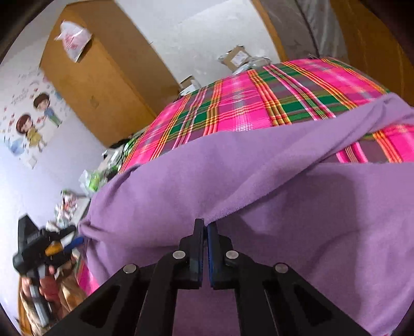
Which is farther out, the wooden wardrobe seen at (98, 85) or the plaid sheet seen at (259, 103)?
The wooden wardrobe.
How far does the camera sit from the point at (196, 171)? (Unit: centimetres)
18.7 cm.
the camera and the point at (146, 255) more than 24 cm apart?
No.
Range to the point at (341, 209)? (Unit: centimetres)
10.0 cm.
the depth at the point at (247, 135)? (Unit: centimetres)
18.6 cm.
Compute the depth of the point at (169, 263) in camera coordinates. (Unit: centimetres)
7.2 cm.
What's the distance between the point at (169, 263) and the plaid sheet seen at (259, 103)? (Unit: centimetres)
31.1 cm.
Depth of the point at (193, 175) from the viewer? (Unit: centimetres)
18.7 cm.
